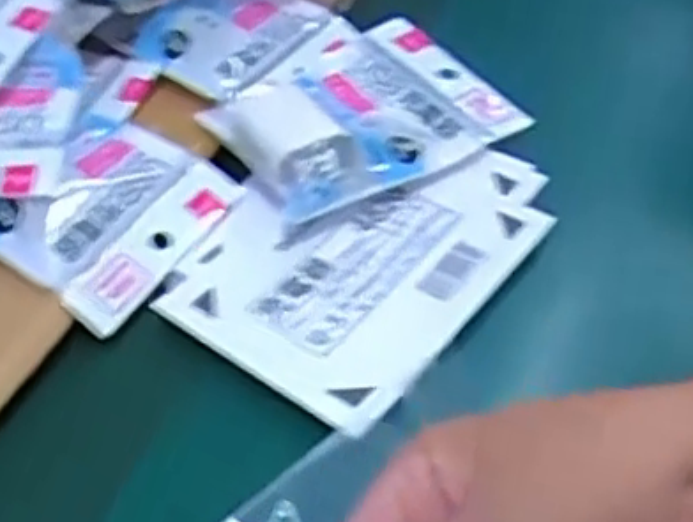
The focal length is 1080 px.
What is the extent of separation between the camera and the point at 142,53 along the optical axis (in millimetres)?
543

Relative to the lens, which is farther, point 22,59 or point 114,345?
point 22,59

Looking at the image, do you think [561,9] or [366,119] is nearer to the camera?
[366,119]

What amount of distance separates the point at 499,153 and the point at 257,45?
5.29 inches

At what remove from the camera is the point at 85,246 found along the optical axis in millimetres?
451

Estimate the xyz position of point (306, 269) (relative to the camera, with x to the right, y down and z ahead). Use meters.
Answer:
(-0.017, 0.004, 0.467)

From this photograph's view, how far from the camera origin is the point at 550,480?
325 mm

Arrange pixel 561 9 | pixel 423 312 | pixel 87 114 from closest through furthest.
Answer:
pixel 423 312, pixel 87 114, pixel 561 9

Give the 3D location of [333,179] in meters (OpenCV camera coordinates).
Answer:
(-0.006, -0.036, 0.485)

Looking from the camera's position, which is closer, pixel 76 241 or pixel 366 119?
pixel 76 241

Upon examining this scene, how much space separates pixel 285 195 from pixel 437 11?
239 millimetres

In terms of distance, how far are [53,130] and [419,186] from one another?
0.166 metres

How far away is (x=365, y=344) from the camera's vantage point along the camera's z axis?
0.439 metres

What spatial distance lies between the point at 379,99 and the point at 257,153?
74 mm

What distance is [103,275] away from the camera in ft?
1.467

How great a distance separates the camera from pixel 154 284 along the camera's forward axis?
45.3 cm

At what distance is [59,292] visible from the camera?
1.432 ft

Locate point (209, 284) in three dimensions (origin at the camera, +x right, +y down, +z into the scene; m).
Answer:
(-0.058, 0.010, 0.457)

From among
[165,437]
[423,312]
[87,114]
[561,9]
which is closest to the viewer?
[165,437]

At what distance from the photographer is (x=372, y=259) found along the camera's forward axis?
0.470m

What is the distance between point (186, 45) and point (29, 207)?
0.134 m

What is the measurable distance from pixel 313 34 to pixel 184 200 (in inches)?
5.32

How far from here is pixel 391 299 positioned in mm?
455
